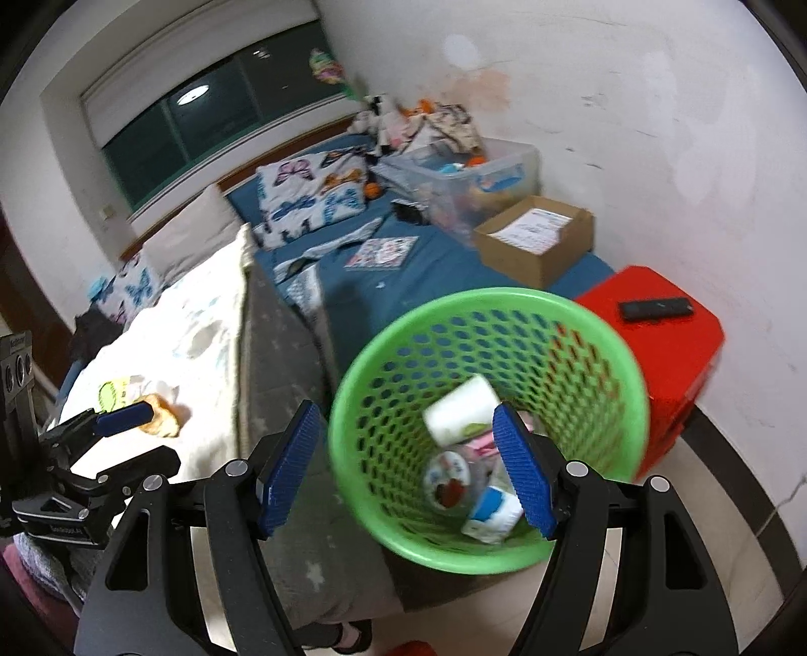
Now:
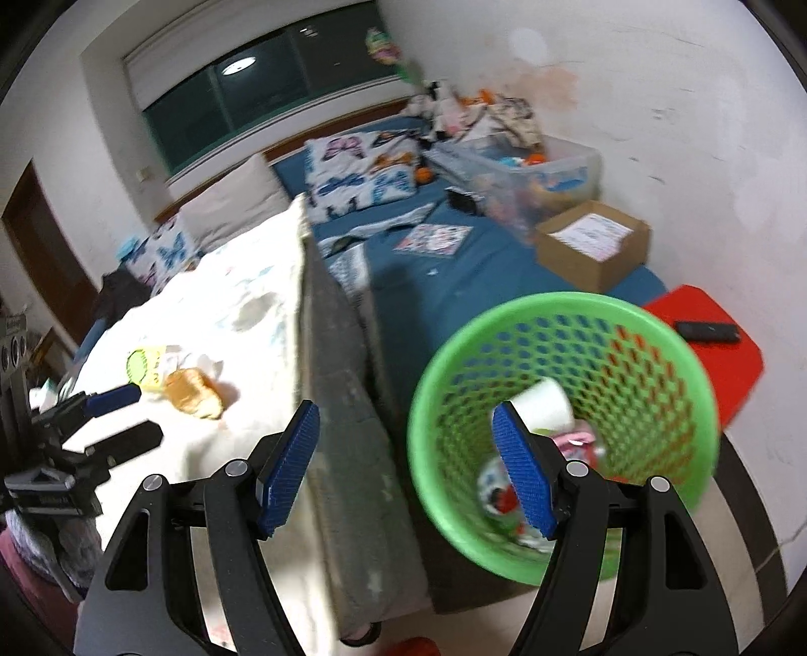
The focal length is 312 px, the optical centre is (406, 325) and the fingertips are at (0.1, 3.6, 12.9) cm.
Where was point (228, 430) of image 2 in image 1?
[183, 446]
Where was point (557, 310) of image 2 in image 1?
[472, 307]
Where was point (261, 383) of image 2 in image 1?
[208, 402]
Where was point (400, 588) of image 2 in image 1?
[359, 587]
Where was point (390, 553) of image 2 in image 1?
[342, 554]
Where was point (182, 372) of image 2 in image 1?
[144, 398]
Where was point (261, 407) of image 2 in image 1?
[208, 423]
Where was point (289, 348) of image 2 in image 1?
[230, 369]
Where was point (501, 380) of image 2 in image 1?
[429, 381]
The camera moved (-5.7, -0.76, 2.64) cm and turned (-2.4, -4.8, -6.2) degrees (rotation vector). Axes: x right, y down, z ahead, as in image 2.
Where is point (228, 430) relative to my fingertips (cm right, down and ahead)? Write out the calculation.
Same point in image 1: (183, 446)
Lens distortion: too large to triangulate
Estimated depth ≈ 24.2 cm
Right of the camera ≈ -16.5 cm
Down from the camera ≈ 9.8 cm
Offset = (right, down, depth) - fingertips = (-16.5, 9.8, 24.2) - (0.1, 3.6, 12.9) = (-16.6, 6.2, 11.3) cm
Would closing now pinch that exact spot? no
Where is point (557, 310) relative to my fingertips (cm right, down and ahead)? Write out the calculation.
Same point in image 1: (472, 307)
Lens distortion: too large to triangulate
Estimated depth ≈ 29.8 cm
Right of the camera ≈ 15.7 cm
Down from the camera ≈ -1.6 cm
Offset = (right, down, depth) - fingertips = (15.7, -1.6, 29.8) - (0.1, 3.6, 12.9) = (15.6, -5.2, 16.9) cm
Would closing now pinch that exact spot? no
